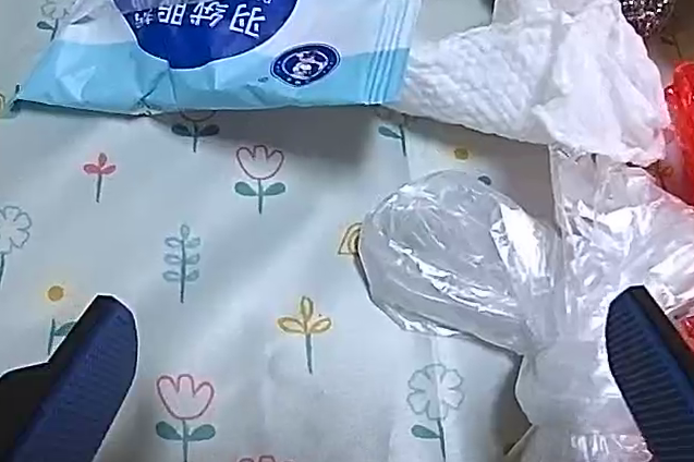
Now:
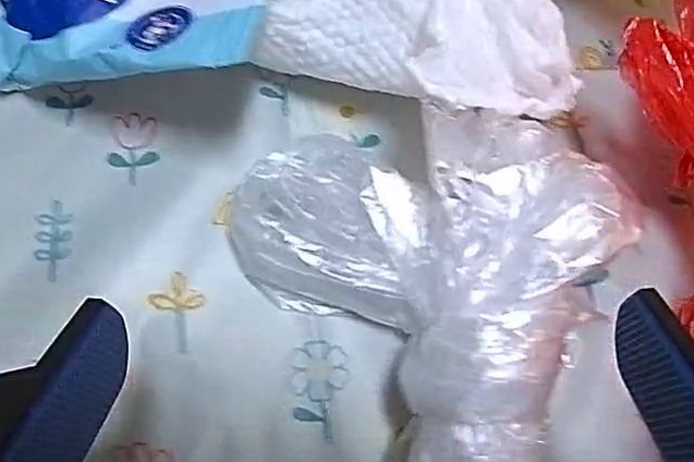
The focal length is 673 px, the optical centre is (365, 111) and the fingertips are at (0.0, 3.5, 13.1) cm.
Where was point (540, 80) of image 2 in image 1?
[645, 132]
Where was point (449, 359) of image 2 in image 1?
[571, 376]
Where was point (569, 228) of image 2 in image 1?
[676, 265]
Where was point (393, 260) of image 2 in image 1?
[515, 289]
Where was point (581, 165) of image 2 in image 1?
[683, 209]
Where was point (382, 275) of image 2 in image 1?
[503, 301]
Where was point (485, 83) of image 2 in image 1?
[600, 132]
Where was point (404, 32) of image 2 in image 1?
[526, 82]
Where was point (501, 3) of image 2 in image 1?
[611, 60]
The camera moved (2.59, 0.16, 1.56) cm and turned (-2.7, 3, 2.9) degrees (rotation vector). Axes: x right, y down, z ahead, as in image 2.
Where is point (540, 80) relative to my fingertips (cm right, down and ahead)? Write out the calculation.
Match in image 1: (645, 132)
Lens distortion: too large to triangulate
Estimated depth ≈ 17.6 cm
Right of the camera = (x − centre x) × depth ÷ focal length = (540 − 365) × 17.6 ÷ 673 = 4.6 cm
Down from the camera = (y − centre y) × depth ÷ focal length = (80 − 111) × 17.6 ÷ 673 = -0.8 cm
Offset = (right, down, depth) − fingertips = (4.6, -0.8, 17.6) − (0.0, 3.5, 13.1) = (4.6, -4.3, 4.5) cm
Would closing now pinch that exact spot? no
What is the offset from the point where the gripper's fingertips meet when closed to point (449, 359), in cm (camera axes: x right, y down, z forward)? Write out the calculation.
Match in image 1: (571, 376)
Lens distortion: too large to triangulate
Estimated depth ≈ 13.6 cm
Right of the camera ≈ 1.8 cm
Down from the camera ≈ 5.3 cm
Offset = (right, down, depth) − fingertips = (1.8, 5.3, 13.6) − (0.0, 3.5, 13.1) = (1.8, 1.8, 0.5) cm
Would closing now pinch that exact spot? no
